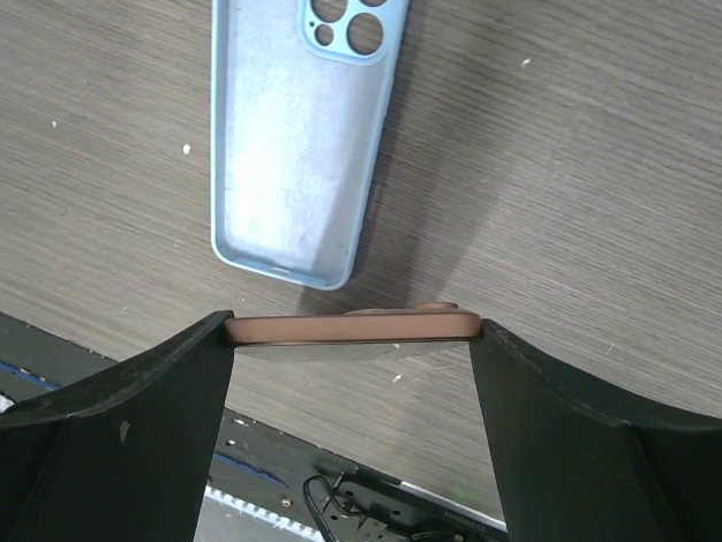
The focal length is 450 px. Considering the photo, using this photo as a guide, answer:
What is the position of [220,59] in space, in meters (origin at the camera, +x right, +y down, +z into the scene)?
(-0.065, -0.098, 0.207)

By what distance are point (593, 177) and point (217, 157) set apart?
0.183m

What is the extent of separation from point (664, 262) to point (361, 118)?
0.536 ft

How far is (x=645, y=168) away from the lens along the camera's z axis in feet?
0.655

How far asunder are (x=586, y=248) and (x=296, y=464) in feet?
0.885

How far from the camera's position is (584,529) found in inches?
2.96

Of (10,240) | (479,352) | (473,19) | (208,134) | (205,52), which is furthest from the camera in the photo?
(10,240)

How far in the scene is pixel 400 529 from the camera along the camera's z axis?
36.9 cm

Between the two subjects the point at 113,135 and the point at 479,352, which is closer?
the point at 479,352

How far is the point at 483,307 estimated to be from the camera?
0.252 m

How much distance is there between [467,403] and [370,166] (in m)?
0.166

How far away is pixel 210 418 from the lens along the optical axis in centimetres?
11.8

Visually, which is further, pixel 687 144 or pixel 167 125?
pixel 167 125

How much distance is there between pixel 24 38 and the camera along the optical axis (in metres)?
0.227

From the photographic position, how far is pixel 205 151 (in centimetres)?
23.9

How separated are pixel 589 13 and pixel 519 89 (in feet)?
0.119

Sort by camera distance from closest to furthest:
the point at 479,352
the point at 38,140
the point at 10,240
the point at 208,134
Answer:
the point at 479,352 → the point at 208,134 → the point at 38,140 → the point at 10,240

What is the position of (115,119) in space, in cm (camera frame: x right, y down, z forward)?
(-13.1, -8.1, 24.0)

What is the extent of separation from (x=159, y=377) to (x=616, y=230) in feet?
0.690

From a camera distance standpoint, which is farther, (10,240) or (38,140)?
(10,240)

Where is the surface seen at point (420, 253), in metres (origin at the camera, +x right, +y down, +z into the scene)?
(0.032, -0.010, 0.244)

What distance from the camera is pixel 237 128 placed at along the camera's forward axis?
227 mm

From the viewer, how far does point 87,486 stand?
66 mm
